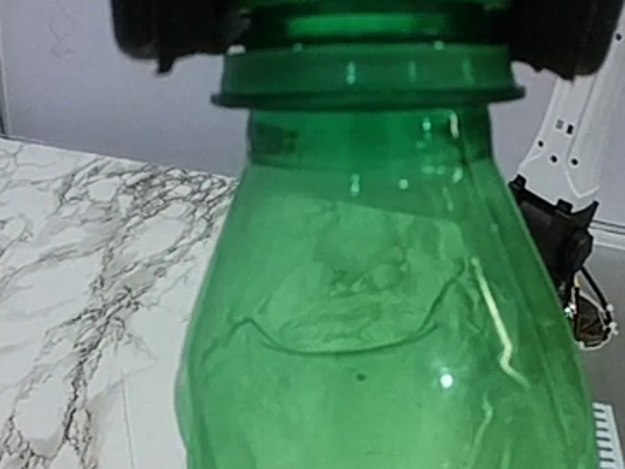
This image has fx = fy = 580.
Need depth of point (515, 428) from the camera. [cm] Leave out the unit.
5.2
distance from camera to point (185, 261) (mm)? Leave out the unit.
585
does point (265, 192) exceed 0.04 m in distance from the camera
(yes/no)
yes
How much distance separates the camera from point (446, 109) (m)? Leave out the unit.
0.054
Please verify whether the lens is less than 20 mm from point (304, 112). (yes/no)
no
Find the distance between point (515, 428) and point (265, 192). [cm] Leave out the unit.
3.4
